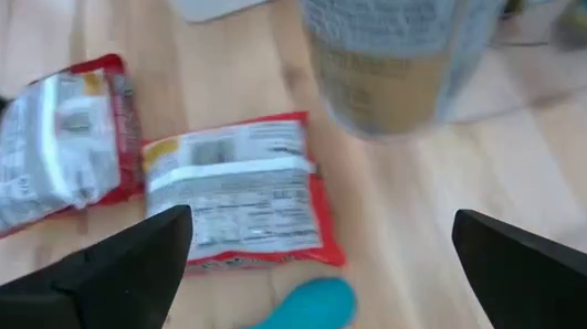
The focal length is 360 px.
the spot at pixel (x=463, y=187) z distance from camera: 0.259 m
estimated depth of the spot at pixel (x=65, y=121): 0.264 m
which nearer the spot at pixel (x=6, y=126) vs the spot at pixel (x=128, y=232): The spot at pixel (x=128, y=232)
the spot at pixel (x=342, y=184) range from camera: 0.269 m
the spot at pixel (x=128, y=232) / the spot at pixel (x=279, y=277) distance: 0.180 m
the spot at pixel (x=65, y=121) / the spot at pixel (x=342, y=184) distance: 0.211 m
